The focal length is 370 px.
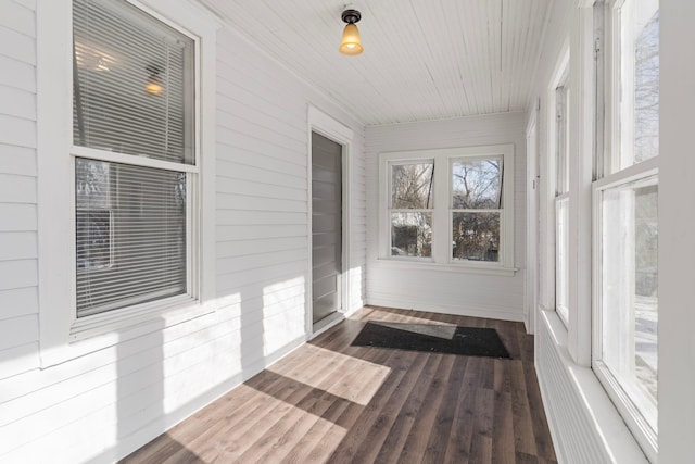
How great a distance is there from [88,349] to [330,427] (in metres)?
1.43

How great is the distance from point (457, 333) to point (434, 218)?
5.44ft

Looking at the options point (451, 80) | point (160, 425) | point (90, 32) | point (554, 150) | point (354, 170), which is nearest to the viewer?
point (90, 32)

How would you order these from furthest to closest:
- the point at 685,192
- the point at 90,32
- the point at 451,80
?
the point at 451,80, the point at 90,32, the point at 685,192

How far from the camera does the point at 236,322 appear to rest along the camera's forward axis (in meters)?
2.84

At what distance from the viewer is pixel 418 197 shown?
5.32 m

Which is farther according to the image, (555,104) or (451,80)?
(451,80)

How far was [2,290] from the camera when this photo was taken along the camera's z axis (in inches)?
59.6

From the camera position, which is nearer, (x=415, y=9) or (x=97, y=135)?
(x=97, y=135)

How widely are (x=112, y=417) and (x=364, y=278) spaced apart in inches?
153

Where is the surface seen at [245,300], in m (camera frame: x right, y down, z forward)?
(-0.82, 0.55, 2.96)

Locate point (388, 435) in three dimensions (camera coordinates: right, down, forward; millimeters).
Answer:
(246, 1226, 2225)

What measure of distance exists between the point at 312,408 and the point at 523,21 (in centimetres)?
310

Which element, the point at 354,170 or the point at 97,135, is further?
the point at 354,170

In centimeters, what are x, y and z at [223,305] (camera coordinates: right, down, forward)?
(-91, 54, 271)

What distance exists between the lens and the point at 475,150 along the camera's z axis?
491 centimetres

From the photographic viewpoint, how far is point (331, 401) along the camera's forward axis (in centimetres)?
263

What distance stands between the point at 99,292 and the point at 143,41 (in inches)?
56.7

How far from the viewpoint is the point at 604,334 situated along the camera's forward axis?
1.52 m

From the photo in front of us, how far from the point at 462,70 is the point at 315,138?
5.52ft

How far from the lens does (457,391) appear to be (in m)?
2.79

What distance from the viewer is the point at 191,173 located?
245cm

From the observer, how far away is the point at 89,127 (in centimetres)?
186
